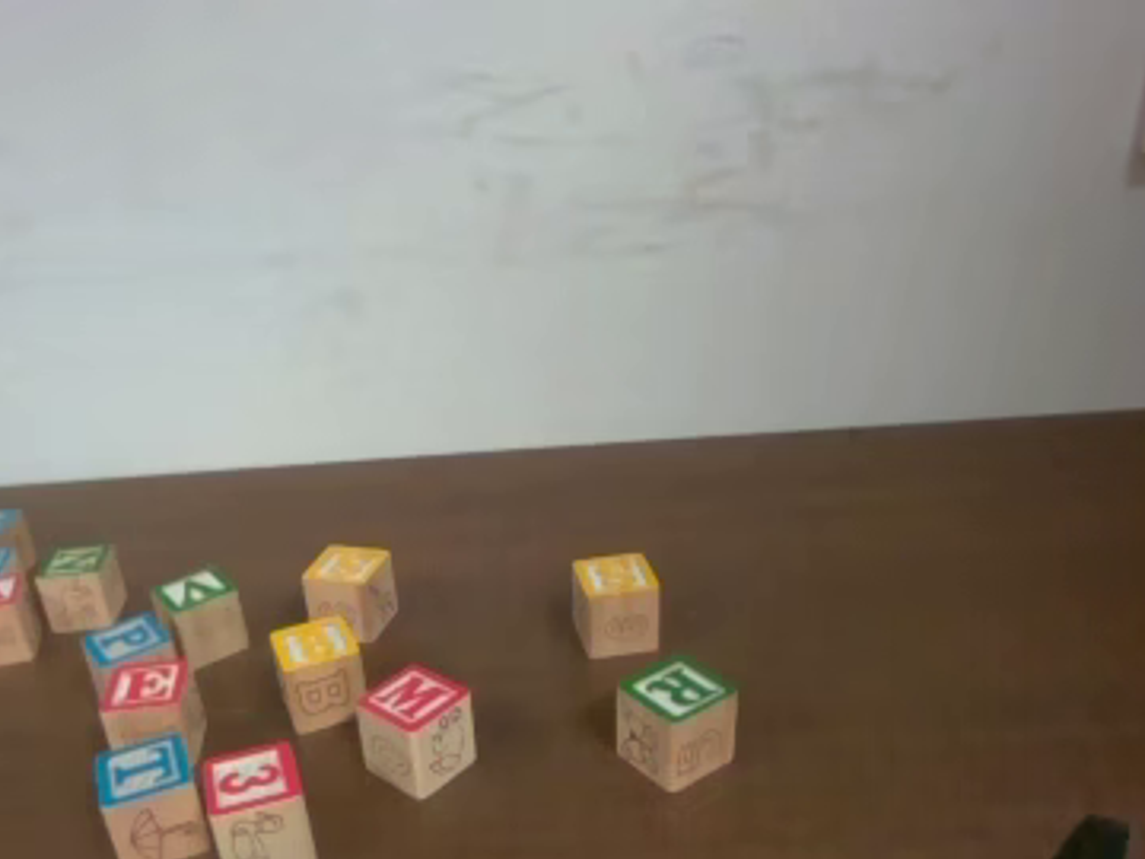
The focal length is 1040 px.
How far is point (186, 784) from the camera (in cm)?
33.5
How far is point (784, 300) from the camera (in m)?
0.574
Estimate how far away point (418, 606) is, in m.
0.479
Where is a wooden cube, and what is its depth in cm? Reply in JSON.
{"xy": [418, 733], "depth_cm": 35.1}
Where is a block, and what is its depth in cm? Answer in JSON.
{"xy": [679, 701], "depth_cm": 34.7}
